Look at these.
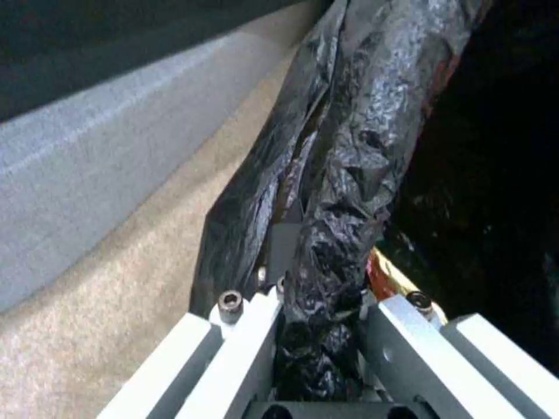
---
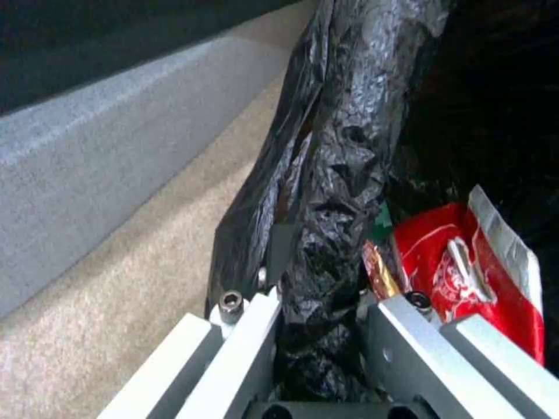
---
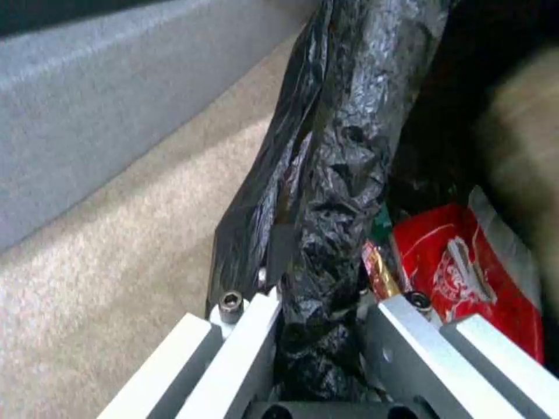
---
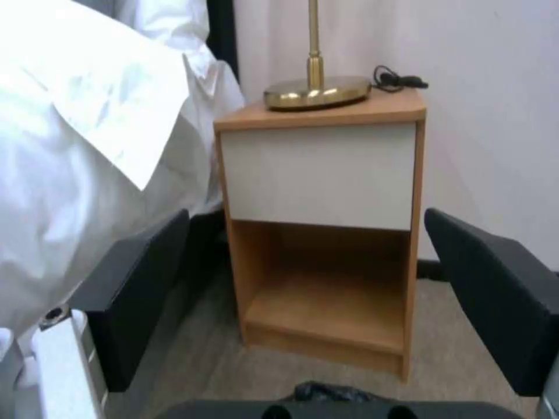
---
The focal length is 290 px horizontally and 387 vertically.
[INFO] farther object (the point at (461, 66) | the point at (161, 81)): the point at (461, 66)
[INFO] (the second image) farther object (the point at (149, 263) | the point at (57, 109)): the point at (149, 263)
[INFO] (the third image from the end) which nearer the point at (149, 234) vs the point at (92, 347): the point at (92, 347)
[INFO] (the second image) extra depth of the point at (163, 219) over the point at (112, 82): 13.1 centimetres
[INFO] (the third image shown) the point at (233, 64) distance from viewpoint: 55.9 centimetres
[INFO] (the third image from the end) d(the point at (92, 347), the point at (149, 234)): 14.6 centimetres
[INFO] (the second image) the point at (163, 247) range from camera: 46.0 centimetres
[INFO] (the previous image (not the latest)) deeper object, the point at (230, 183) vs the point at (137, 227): the point at (230, 183)
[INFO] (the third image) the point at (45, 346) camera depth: 34.1 centimetres
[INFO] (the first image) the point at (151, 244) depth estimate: 47.5 centimetres
